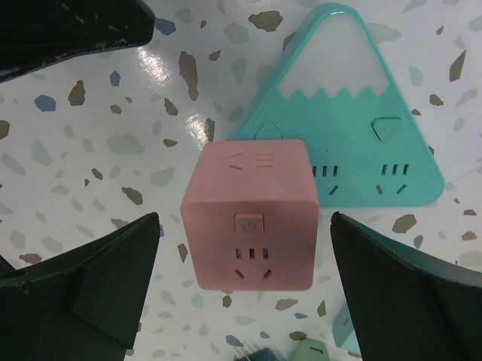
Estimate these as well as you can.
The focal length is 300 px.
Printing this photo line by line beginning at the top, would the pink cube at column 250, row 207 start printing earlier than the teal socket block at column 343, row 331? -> yes
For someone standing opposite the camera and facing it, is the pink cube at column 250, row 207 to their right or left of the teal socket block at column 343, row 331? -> right
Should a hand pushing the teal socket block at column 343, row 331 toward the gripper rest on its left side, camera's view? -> no
